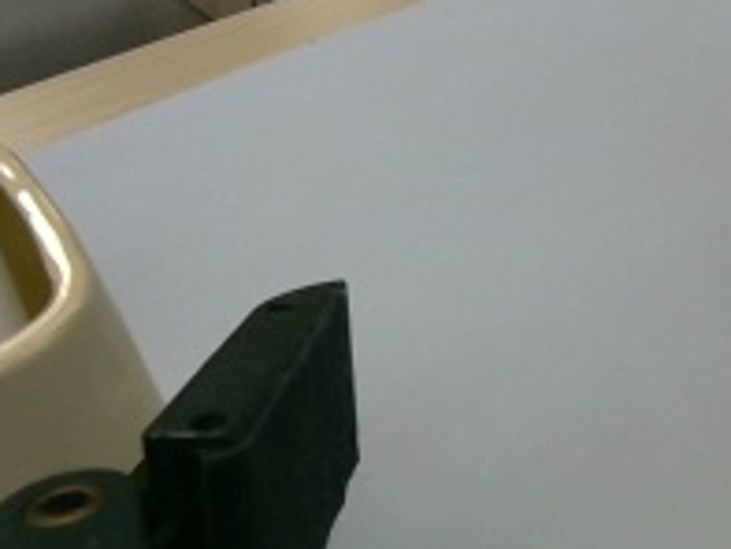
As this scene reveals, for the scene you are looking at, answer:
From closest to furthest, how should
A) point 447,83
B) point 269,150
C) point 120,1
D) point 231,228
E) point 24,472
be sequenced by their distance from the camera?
point 24,472, point 231,228, point 269,150, point 447,83, point 120,1

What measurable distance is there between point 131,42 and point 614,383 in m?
1.867

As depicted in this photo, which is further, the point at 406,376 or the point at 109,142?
the point at 109,142

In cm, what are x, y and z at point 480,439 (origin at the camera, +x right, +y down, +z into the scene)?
(3.6, 5.1, 24.5)

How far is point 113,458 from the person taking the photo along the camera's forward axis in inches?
6.19

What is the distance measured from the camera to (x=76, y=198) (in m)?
0.361

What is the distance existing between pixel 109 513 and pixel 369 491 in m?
0.176

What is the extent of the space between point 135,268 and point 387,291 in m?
0.096

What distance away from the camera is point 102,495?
71 mm

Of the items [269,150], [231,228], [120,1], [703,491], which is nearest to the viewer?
[703,491]

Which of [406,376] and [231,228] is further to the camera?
[231,228]

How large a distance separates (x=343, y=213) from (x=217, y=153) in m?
0.074

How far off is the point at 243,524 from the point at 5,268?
5.32 inches

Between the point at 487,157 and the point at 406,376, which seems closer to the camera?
the point at 406,376

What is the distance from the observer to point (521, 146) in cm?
35.3

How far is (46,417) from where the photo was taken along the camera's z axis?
0.474ft

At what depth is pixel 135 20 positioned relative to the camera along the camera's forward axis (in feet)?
6.592

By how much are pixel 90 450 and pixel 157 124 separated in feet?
0.880

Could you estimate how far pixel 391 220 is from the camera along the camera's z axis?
326 millimetres

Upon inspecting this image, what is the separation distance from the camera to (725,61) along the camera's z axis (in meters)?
0.388

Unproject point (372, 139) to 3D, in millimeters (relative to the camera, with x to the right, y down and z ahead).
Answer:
(5, -61, 369)

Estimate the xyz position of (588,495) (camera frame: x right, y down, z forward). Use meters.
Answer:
(0.064, 0.064, 0.225)

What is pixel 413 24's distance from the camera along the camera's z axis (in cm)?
44.6
